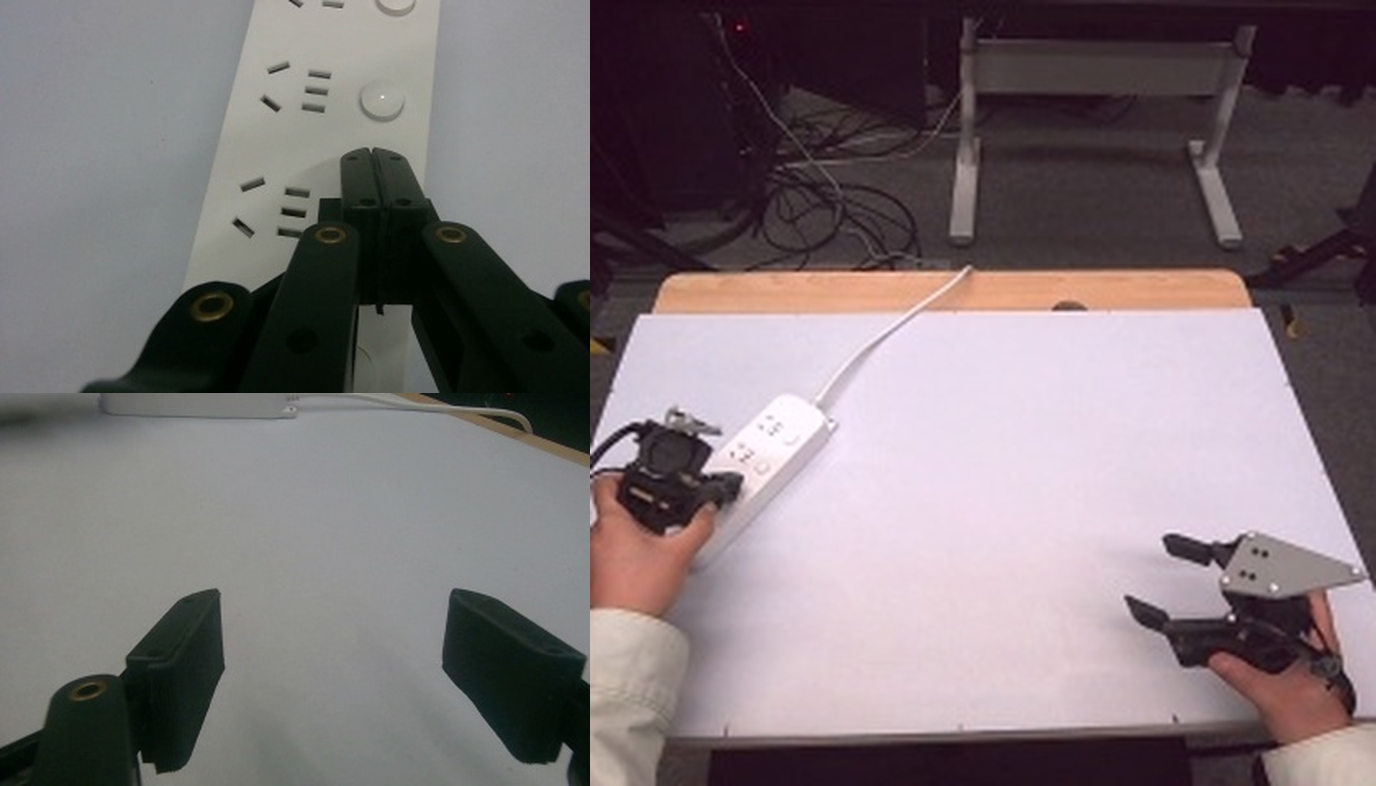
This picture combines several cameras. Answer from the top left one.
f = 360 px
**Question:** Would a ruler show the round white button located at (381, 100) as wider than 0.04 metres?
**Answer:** no

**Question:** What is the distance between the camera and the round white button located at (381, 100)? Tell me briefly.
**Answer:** Depth: 0.119 metres.

